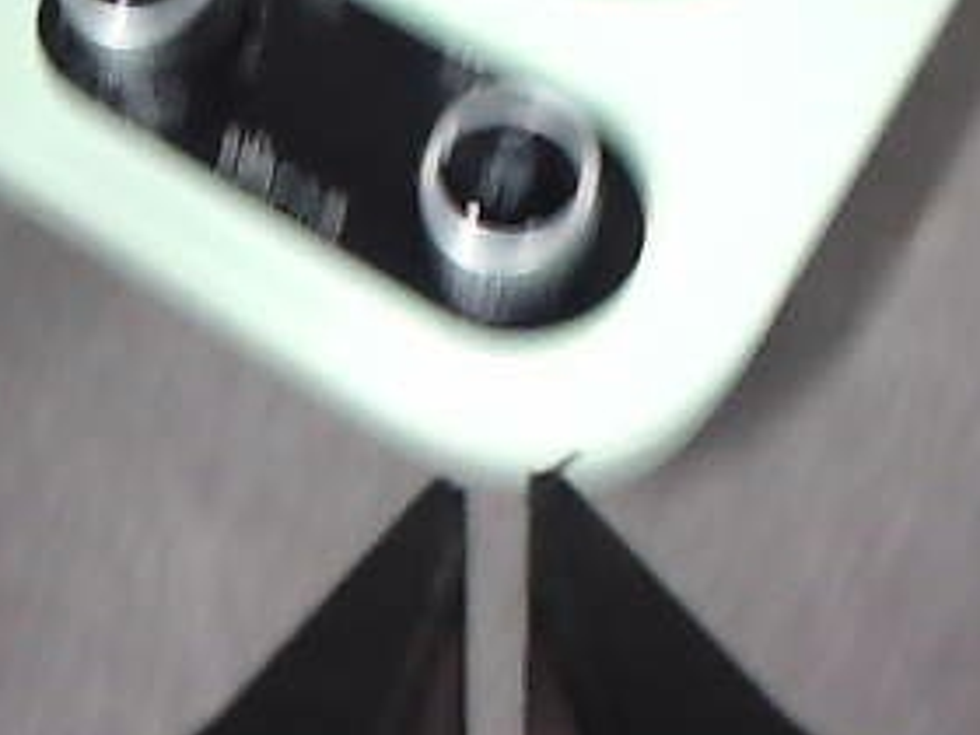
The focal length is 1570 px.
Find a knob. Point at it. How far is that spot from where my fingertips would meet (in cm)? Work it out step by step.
Where the fingertips would meet: pixel (503, 531), depth: about 12.3 cm
Knob: pixel (512, 159), depth: about 28.5 cm
Forward = object depth - fingertip depth = 28.5 - 12.3 = 16.2 cm
Right of the fingertips: about 0.3 cm
Down from the fingertips: about -2.9 cm
Straight-line distance = sqrt(forward^2 + right^2 + down^2) = sqrt(16.2^2 + 0.3^2 + (-2.9)^2) = 16.5 cm
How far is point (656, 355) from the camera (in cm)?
28.9
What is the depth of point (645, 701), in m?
0.086
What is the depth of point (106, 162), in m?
0.310
